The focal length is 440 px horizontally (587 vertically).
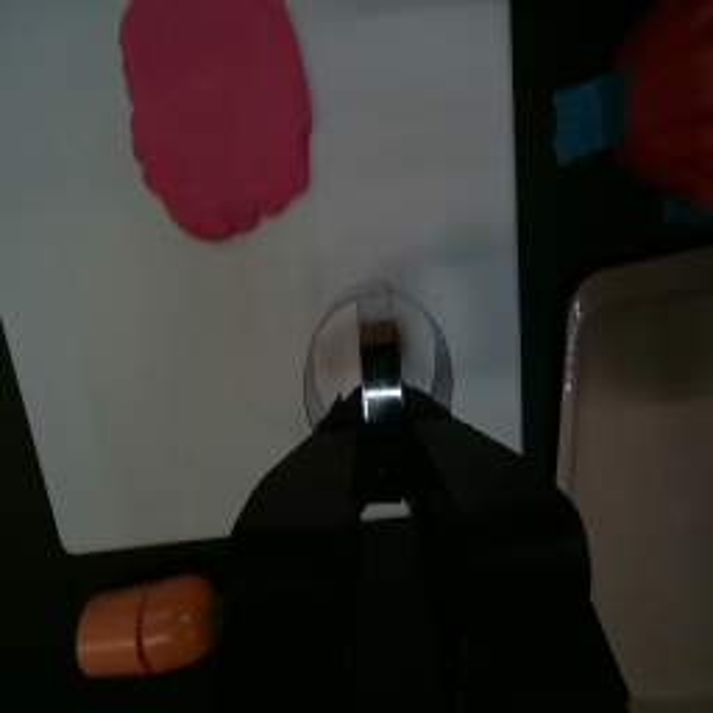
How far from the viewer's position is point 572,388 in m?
0.222

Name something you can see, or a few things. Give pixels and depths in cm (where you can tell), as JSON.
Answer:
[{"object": "orange toy", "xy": [146, 625], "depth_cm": 23.8}, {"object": "pale tray", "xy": [655, 391], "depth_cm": 22.6}, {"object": "cutter", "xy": [377, 355]}, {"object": "pink dough", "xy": [218, 118], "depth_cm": 20.3}, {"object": "white board", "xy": [421, 168], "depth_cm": 20.5}]

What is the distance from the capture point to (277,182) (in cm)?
20.8

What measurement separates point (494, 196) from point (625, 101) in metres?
0.059

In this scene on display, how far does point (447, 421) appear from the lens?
10.9 centimetres

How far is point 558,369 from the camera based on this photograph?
225mm

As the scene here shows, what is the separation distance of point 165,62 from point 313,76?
0.225 ft

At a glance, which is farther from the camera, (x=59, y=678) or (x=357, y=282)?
(x=59, y=678)

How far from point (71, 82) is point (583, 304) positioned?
26.0cm

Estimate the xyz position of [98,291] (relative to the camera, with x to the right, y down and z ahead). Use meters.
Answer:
(-0.134, -0.026, 0.226)

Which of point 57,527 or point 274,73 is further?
point 57,527

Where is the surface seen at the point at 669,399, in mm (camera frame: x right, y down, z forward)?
(165, 17, 227)

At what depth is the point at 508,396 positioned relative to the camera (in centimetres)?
22.8

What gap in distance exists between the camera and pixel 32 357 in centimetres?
23.6

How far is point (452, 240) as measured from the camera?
21.2 centimetres

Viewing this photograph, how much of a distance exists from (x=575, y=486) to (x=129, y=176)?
263 millimetres

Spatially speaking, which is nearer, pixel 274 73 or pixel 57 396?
pixel 274 73

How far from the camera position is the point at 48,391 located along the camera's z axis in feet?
0.788
